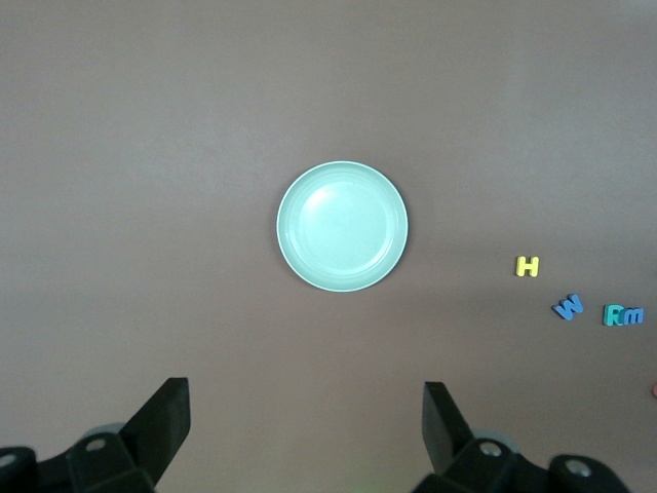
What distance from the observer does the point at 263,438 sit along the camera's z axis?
2.250 ft

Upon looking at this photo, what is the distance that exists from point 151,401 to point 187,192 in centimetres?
55.1

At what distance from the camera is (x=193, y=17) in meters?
0.60

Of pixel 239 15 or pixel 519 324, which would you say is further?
pixel 519 324

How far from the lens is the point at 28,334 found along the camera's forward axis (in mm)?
677

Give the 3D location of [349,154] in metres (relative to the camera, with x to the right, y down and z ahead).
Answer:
(0.028, -0.149, 0.615)

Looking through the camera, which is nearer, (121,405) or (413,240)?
(413,240)

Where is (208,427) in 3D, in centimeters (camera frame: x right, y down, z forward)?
(-21.4, 30.7, 68.8)

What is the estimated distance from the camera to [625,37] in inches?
22.73

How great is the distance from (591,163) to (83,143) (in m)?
0.80

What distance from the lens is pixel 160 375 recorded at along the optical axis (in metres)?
0.68

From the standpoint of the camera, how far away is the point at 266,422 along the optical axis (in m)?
0.68

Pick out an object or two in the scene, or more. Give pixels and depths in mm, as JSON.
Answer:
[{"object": "green plate", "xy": [343, 225], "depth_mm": 624}]

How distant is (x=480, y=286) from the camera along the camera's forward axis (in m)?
0.63

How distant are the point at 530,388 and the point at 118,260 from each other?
0.71 metres

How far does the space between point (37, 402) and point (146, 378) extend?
0.670ft

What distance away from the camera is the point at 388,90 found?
60.0 cm
